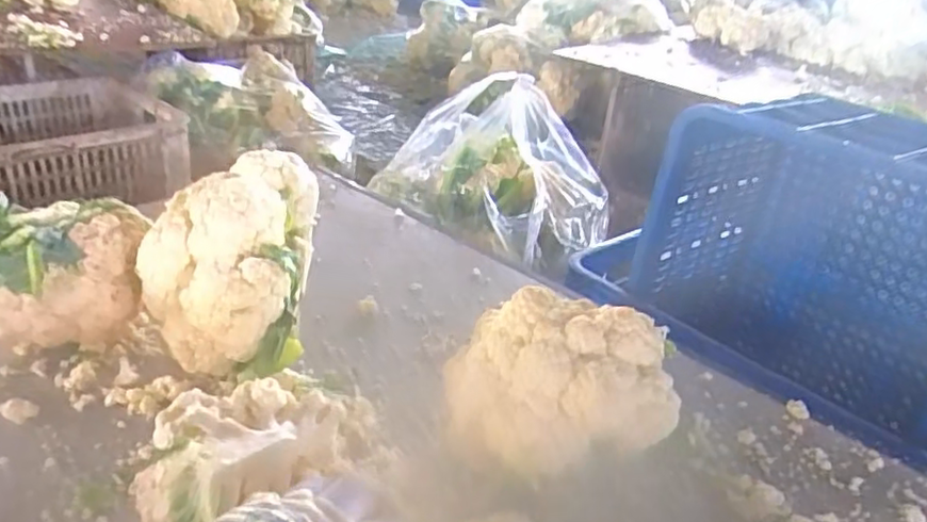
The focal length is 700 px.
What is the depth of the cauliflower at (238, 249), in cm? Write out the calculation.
Endpoints: (246, 152), (246, 364)
Real span ~ 18.0 cm
Span in pixels = 364 - 152 = 212 px
Depth = focal length * real span / span in pixels = 700 * 18.0 / 212 = 59.4 cm
